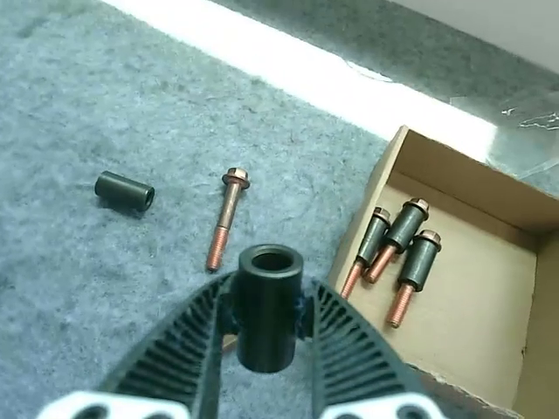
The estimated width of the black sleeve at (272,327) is 20 millimetres.
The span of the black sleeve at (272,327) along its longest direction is 38 millimetres.
